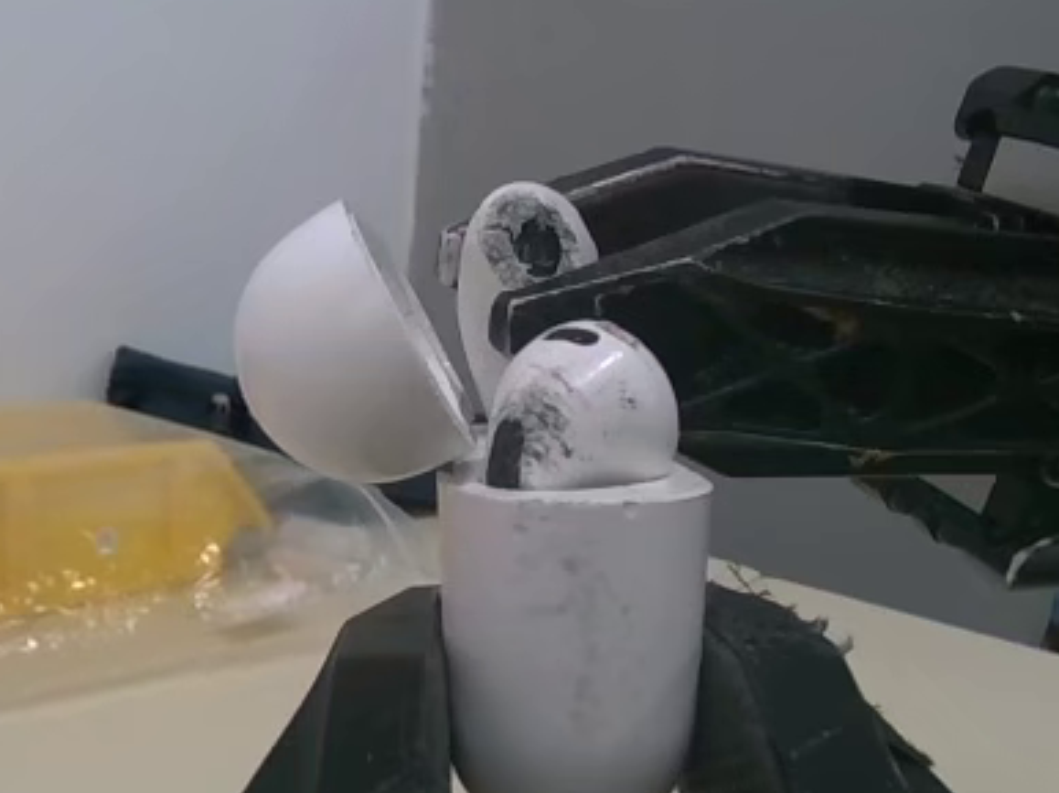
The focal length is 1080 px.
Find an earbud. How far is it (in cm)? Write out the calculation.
Pixel: (582, 418)
Opposite edges: (492, 406), (676, 406)
Size in pixels = 676 − 492 = 184 px
Physical size ≈ 1.4 cm
Distance from the camera = focal length × physical size / size in pixels = 1080 × 1.4 / 184 = 8.2 cm
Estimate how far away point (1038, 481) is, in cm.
12.3
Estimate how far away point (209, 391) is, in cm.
66.2
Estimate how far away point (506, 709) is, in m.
0.079
